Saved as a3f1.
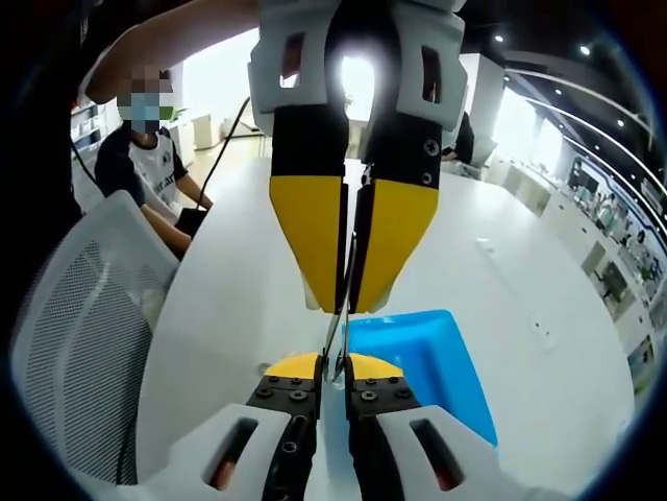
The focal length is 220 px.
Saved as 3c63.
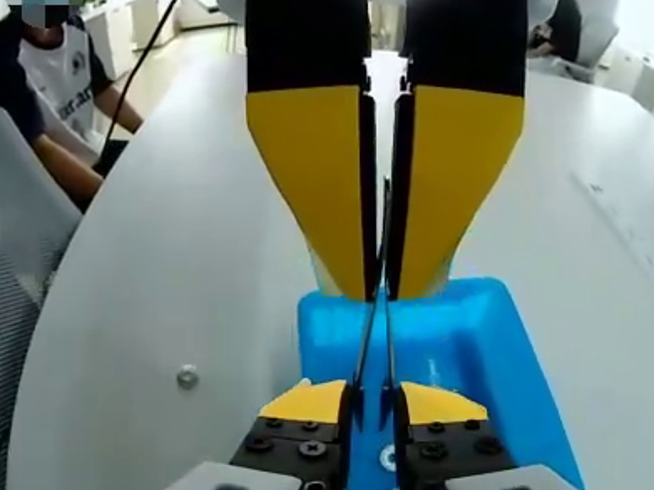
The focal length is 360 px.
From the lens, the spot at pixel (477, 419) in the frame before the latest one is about 130 mm away.
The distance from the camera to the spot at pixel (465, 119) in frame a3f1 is 1610 mm.
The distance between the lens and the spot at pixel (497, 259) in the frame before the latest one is 379 mm.
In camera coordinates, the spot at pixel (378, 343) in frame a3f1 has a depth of 223 mm.
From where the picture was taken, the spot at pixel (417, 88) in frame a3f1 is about 52 mm away.
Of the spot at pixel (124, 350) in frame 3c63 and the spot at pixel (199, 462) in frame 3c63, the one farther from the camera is the spot at pixel (124, 350) in frame 3c63.
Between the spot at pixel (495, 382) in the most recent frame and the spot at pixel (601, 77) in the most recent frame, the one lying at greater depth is the spot at pixel (601, 77) in the most recent frame.
